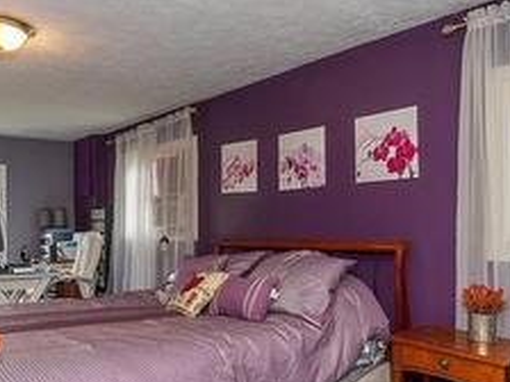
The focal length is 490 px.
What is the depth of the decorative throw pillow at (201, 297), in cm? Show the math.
Opposite edges: (178, 312), (223, 271)
Real span: about 36.1 cm
Span in the image = sqrt((223 - 178)^2 + (312 - 271)^2) = 61 px
Distance = focal length * real span / span in the image = 490 * 36.1 / 61 = 290.0 cm
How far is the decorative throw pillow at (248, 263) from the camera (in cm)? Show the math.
Opposite edges: (225, 261), (267, 255)
Real span: about 27.1 cm
Span in the image = sqrt((267 - 225)^2 + (261 - 255)^2) = 42 px
Distance = focal length * real span / span in the image = 490 * 27.1 / 42 = 316.2 cm
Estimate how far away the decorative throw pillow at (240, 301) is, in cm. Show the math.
Opposite edges: (210, 303), (271, 302)
Real span: about 33.7 cm
Span in the image = sqrt((271 - 210)^2 + (303 - 302)^2) = 61 px
Distance = focal length * real span / span in the image = 490 * 33.7 / 61 = 270.7 cm
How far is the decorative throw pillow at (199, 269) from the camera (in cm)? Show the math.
Opposite edges: (168, 289), (228, 257)
Real span: about 45.7 cm
Span in the image = sqrt((228 - 168)^2 + (289 - 257)^2) = 68 px
Distance = focal length * real span / span in the image = 490 * 45.7 / 68 = 329.3 cm
